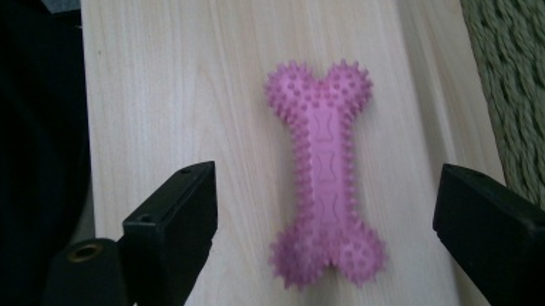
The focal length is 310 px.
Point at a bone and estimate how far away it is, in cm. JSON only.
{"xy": [325, 178], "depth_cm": 15.2}
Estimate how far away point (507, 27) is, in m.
0.169
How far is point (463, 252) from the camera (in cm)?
8.5
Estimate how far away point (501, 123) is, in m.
0.182
